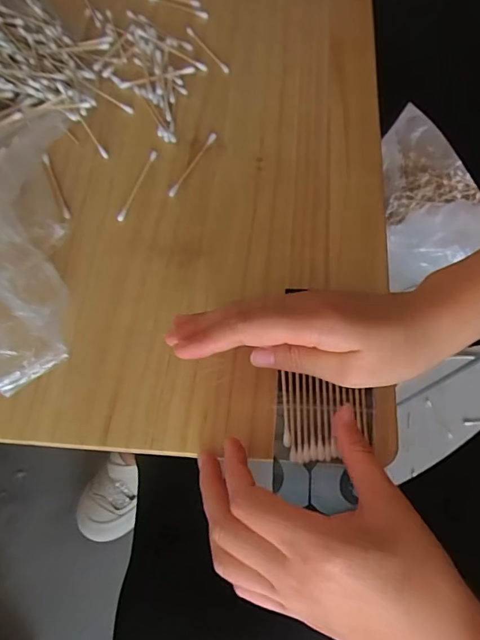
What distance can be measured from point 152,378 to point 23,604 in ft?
2.12

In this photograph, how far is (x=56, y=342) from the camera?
0.923 feet

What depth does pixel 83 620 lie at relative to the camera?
0.70 metres

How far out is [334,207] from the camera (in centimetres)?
34.5

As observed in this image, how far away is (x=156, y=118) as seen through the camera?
0.39 meters

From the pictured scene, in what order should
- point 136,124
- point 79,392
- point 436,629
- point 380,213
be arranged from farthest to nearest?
point 136,124, point 380,213, point 79,392, point 436,629

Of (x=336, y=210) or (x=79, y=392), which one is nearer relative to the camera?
(x=79, y=392)

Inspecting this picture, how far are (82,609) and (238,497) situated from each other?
26.03 inches

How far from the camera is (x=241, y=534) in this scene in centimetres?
22.9

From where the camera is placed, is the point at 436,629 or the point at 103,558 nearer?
the point at 436,629

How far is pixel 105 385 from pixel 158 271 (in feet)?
0.30

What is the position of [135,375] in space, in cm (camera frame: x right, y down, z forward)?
(-7.2, 3.8, 30.3)

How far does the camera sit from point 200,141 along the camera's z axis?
14.97 inches

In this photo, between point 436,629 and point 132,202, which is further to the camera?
point 132,202

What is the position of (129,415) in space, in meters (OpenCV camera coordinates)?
(-0.074, 0.064, 0.294)

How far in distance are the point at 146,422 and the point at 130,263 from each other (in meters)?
0.12

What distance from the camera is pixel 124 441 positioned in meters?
0.29

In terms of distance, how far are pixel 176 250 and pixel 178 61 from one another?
201mm

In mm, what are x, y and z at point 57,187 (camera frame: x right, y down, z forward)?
(-152, -110, 365)

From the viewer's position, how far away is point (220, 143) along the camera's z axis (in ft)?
1.23

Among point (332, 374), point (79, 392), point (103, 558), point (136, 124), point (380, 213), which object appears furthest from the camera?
point (103, 558)

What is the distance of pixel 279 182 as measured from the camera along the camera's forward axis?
1.180 ft

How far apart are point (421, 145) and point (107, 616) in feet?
3.66
